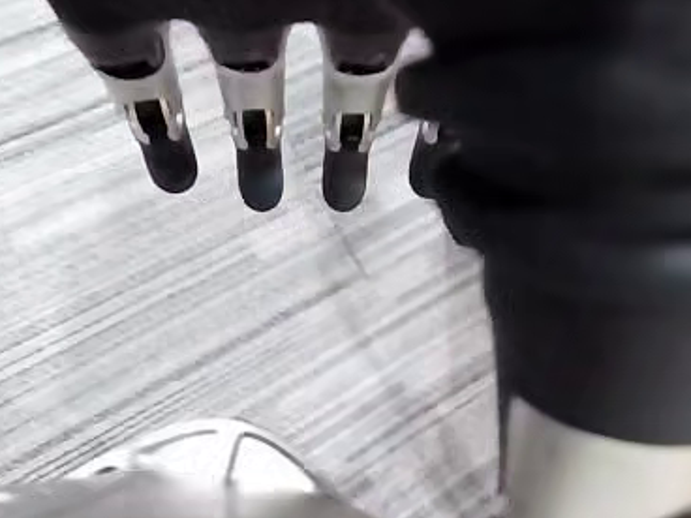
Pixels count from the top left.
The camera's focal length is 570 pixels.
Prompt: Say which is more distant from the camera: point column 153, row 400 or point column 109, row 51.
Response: point column 153, row 400

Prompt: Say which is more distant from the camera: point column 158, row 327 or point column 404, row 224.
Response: point column 404, row 224

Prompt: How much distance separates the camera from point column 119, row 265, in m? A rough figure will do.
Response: 0.58 meters

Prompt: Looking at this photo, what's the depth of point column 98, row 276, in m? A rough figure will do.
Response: 0.57 meters

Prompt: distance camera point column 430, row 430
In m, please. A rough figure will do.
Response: 0.62 meters

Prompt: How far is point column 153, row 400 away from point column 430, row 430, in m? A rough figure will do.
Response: 0.30 meters

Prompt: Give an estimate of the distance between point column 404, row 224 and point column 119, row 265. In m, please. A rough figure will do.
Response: 0.33 meters

